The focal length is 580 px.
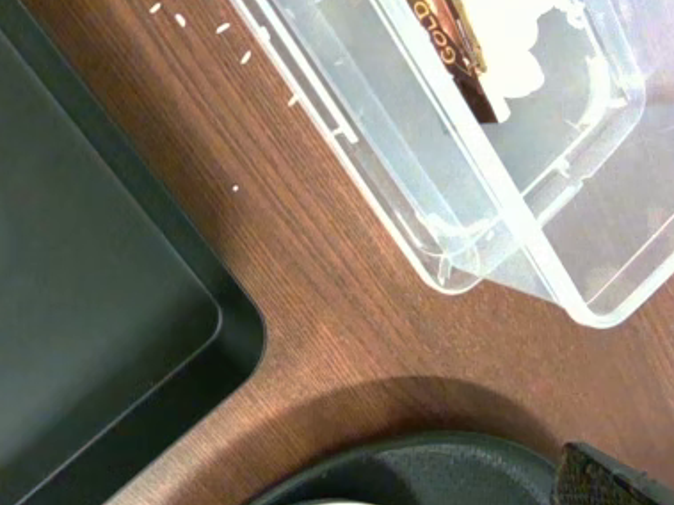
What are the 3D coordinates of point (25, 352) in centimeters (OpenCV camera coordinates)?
(-14.0, 4.5, 24.5)

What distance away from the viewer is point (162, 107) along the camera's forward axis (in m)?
0.261

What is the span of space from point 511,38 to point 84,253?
0.229m

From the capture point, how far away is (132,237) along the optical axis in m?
0.260

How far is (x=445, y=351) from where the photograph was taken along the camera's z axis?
1.150ft

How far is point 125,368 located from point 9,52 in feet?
0.485

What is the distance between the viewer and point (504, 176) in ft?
0.707

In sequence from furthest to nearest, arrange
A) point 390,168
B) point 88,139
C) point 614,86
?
point 614,86, point 390,168, point 88,139

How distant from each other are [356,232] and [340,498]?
0.492 ft

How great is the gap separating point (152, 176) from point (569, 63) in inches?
10.13

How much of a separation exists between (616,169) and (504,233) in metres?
0.149

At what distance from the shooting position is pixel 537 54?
347 millimetres

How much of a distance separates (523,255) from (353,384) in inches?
5.10

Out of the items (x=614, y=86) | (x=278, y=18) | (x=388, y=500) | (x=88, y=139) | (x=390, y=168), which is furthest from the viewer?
(x=614, y=86)

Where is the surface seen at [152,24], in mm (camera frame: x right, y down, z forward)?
(-83, -103, 255)

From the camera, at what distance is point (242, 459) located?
0.984 feet

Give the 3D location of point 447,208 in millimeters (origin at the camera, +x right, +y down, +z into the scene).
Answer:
(57, -23, 312)

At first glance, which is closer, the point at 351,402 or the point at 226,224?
the point at 226,224

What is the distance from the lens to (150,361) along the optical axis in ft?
0.887

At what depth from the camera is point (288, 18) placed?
10.78 inches

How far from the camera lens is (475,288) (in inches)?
14.01

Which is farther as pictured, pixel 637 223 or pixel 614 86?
pixel 614 86

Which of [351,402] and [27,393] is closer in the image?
[27,393]
